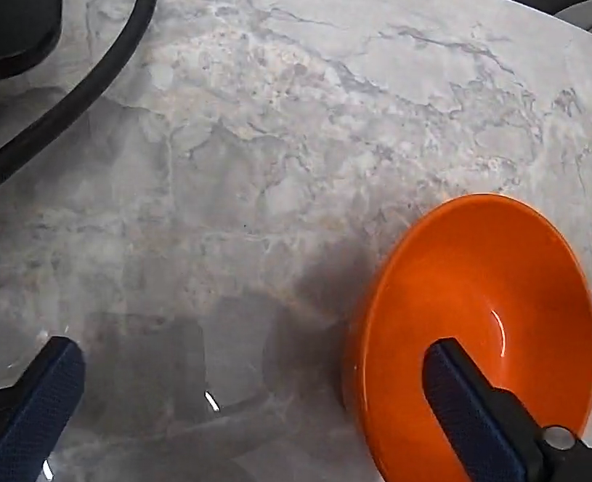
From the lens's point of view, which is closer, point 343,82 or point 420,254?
point 420,254

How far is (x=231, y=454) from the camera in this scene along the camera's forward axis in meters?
0.135

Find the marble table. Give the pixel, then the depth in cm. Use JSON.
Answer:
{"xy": [268, 102], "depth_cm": 16.9}

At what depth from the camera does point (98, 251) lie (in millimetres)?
135

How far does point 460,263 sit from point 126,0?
0.171m

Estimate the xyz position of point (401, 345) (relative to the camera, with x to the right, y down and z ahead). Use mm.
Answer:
(39, 38, 158)

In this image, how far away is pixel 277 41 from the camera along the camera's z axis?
17.7 centimetres

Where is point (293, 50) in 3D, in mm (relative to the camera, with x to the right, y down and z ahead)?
(0, -81, 179)

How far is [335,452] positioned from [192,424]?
5.2cm

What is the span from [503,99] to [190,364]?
20.5cm

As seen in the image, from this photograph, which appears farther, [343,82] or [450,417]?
[343,82]

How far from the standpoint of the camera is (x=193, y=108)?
0.517 feet

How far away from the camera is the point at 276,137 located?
166 mm

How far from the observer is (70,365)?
0.096 metres

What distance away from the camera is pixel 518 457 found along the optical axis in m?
0.067

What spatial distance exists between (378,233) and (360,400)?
0.079 meters

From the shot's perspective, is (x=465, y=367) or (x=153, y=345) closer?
(x=465, y=367)

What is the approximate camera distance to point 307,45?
182 millimetres
